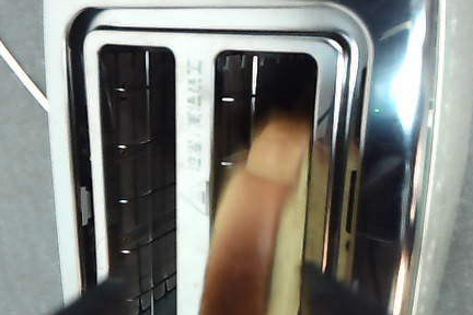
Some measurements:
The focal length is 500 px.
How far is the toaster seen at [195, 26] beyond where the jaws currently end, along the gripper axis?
2.4 inches

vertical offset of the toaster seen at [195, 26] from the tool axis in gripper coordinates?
2.4 inches up

